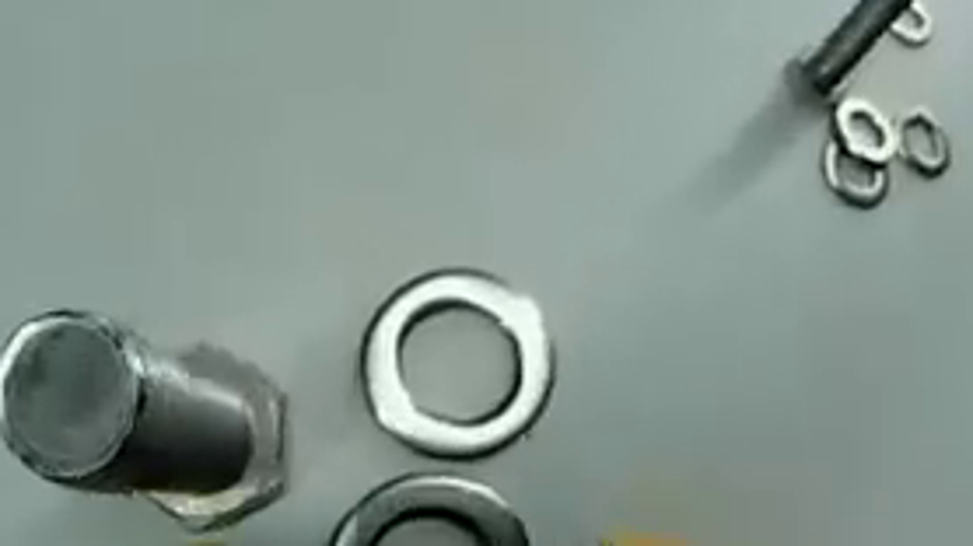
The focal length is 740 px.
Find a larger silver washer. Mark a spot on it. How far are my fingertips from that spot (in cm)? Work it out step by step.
Where the fingertips would meet: pixel (393, 510), depth ≈ 12.4 cm
Larger silver washer: pixel (453, 288), depth ≈ 14.3 cm
Forward = object depth − fingertip depth = 14.3 − 12.4 = 1.9 cm
Right of the fingertips ≈ 1.1 cm
Down from the fingertips ≈ -3.8 cm
Total distance = √(forward² + right² + down²) = √(1.9² + 1.1² + (-3.8)²) = 4.4 cm
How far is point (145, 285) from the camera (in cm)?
14.4
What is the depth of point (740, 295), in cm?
14.5
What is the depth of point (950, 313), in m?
0.144
